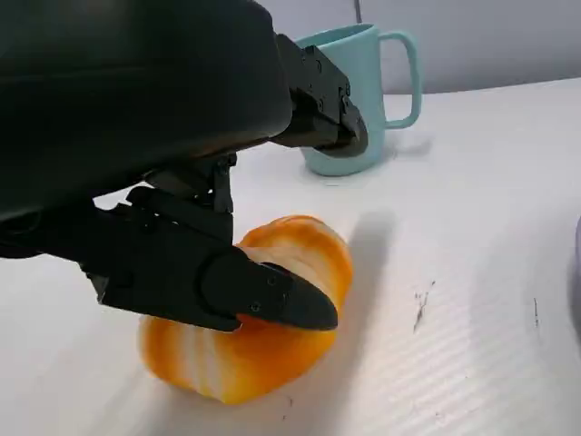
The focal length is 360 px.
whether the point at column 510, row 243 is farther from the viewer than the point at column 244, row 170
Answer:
nope
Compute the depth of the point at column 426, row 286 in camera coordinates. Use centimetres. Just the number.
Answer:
18
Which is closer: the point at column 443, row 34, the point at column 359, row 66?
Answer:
point at column 359, row 66
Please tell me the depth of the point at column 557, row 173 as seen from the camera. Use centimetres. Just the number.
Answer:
23
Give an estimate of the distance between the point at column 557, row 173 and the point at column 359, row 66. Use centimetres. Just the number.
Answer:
15
